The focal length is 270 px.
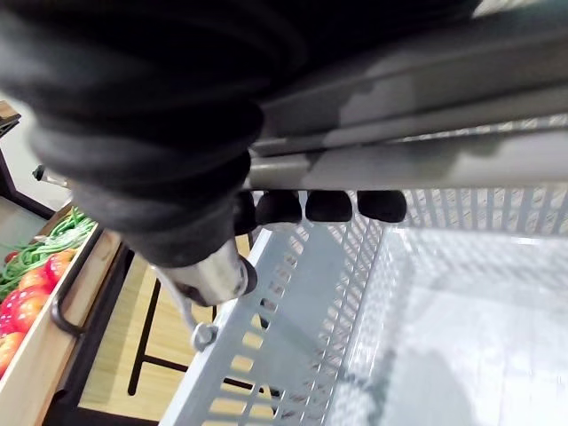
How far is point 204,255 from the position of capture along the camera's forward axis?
74 mm

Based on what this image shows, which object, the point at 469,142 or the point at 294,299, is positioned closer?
the point at 469,142

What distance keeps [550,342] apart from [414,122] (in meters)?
0.29

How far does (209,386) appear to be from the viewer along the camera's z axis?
0.15m

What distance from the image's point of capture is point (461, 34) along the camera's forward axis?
0.162 ft

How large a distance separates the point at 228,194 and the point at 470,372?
0.971ft

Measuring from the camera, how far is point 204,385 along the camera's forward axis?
15.1cm

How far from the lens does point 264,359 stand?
194mm

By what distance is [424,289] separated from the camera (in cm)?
29.5

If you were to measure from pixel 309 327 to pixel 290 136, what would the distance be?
0.649 feet

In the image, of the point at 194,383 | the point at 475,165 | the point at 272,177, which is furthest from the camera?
the point at 194,383

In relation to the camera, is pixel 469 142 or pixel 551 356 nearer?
pixel 469 142

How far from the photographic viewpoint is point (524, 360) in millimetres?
228

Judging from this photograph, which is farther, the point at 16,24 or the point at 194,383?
the point at 194,383

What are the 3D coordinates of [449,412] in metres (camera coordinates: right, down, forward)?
(0.152, 0.166, 0.233)

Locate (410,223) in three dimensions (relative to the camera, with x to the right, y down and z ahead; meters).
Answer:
(0.162, -0.001, 0.324)

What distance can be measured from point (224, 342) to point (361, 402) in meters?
0.18

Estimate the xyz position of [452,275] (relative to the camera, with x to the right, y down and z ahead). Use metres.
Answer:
(0.189, 0.056, 0.288)

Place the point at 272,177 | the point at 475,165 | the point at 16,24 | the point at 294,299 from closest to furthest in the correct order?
1. the point at 16,24
2. the point at 475,165
3. the point at 272,177
4. the point at 294,299

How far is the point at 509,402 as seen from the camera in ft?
0.72

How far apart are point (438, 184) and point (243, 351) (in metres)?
0.16

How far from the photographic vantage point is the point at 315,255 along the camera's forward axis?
0.24 metres

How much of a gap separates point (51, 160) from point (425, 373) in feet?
1.04
